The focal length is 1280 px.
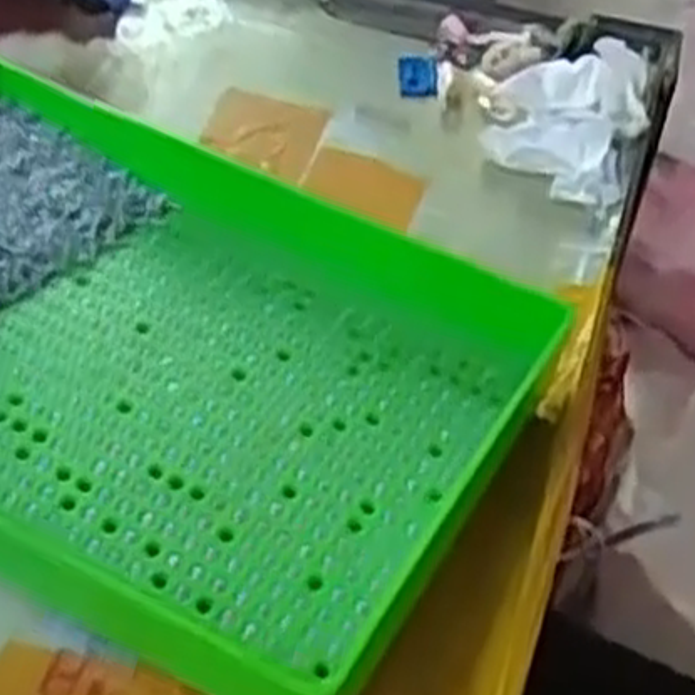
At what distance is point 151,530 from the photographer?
0.346 meters

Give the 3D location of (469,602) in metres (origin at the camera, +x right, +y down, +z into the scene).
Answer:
(0.034, 0.071, 0.356)

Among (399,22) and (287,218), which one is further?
(399,22)

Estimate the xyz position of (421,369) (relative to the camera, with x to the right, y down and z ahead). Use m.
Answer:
(0.023, 0.007, 0.392)

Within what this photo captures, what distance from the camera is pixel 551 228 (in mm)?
458

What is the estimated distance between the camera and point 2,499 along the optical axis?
1.151ft

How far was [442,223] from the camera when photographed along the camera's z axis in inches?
17.50

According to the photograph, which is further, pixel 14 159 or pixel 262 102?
pixel 262 102

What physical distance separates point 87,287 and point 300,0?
0.619 ft

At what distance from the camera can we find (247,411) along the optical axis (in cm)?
37.5

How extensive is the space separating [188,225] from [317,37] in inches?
5.38

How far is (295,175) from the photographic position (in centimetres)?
47.3

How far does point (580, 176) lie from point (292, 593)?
0.669 ft

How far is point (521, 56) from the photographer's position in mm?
506

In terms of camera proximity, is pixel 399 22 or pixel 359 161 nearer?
pixel 359 161

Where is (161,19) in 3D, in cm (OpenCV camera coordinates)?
(-7.6, -13.4, 51.9)

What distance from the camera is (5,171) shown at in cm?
41.6

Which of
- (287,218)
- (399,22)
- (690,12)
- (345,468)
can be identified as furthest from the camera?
(690,12)

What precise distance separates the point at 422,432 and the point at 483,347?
38mm

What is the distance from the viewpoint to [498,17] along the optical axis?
51.6 centimetres

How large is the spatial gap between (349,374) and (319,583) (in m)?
0.073

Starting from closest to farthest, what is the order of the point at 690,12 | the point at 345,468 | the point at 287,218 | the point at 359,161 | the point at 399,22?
the point at 345,468
the point at 287,218
the point at 359,161
the point at 399,22
the point at 690,12

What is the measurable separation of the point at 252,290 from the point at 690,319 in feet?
1.610
